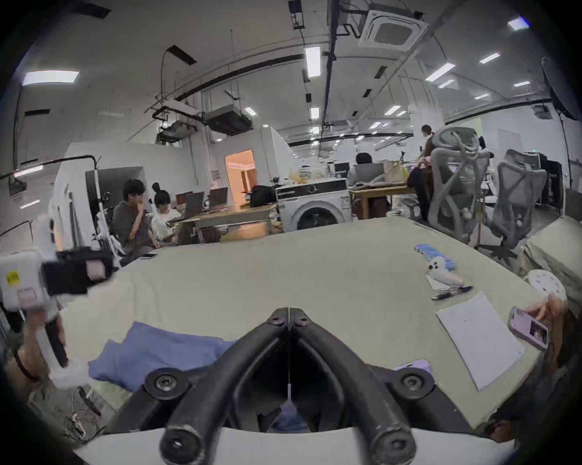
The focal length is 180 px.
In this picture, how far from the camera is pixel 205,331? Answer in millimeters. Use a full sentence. From where the picture was taken, pixel 205,331 is about 368 mm away.
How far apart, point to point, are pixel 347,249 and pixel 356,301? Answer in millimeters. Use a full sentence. The estimated distance from pixel 356,301 to pixel 347,249 is 345 mm.
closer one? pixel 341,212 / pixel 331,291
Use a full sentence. Comparing pixel 341,212 and pixel 331,291, the smaller distance from the camera belongs to pixel 331,291.
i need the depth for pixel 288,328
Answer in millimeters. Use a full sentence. The estimated depth of pixel 288,328 from the camera is 87 mm.
